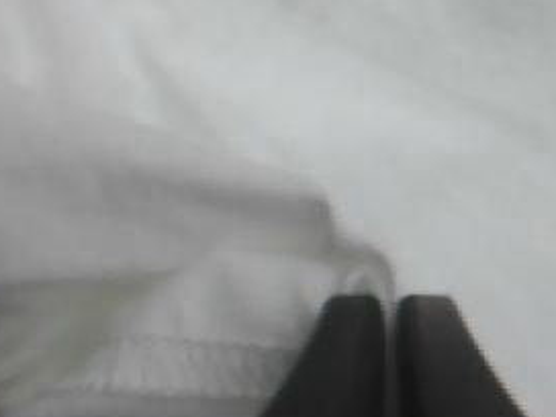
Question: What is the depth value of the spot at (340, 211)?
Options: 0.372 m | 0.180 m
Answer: 0.180 m

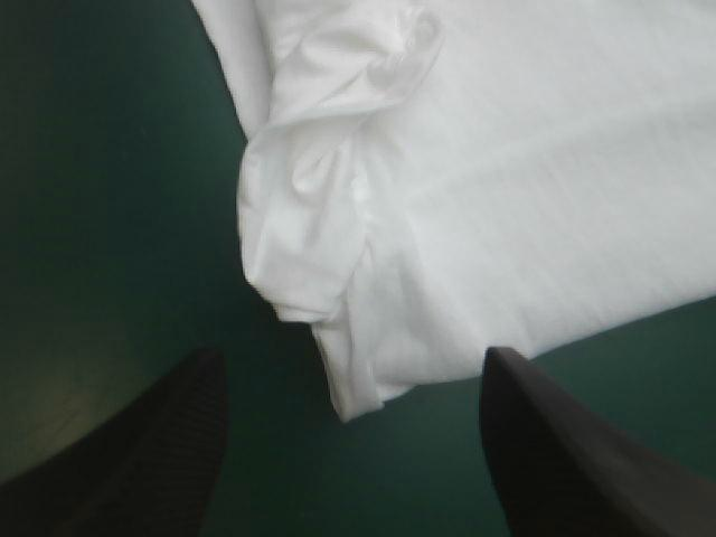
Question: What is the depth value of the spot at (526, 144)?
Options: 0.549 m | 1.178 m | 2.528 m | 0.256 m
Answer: 0.256 m

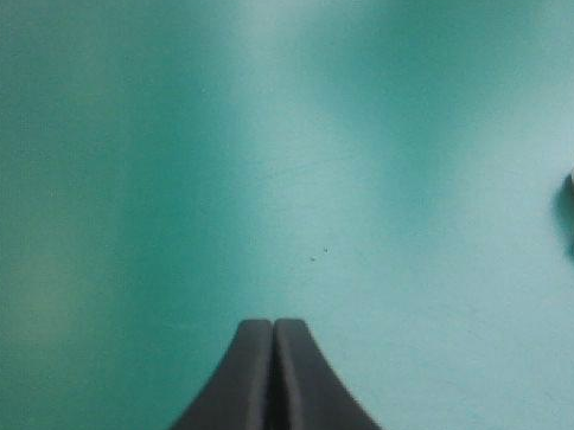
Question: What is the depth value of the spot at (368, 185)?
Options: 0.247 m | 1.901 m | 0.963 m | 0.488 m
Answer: 0.488 m

